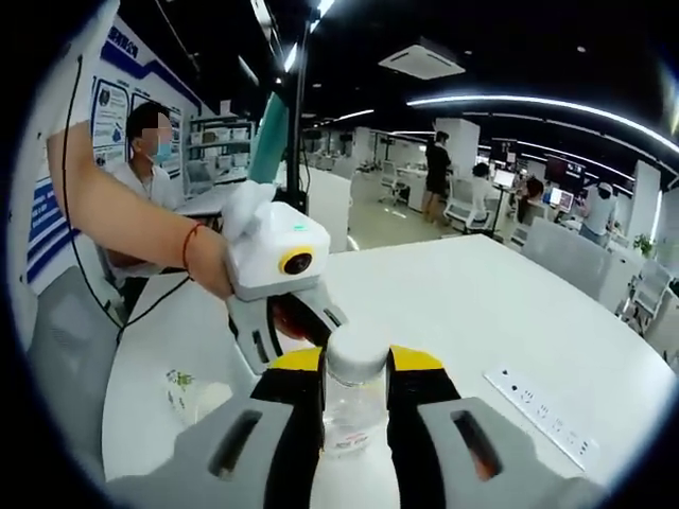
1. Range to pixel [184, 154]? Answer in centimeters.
Roughly 296.4 cm.
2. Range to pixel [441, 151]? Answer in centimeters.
Roughly 299.4 cm.
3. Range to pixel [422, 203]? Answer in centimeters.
Roughly 373.9 cm.
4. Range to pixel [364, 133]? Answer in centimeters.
Roughly 495.9 cm.
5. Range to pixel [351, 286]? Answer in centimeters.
Roughly 45.8 cm.
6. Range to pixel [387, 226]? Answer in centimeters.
Roughly 320.9 cm.
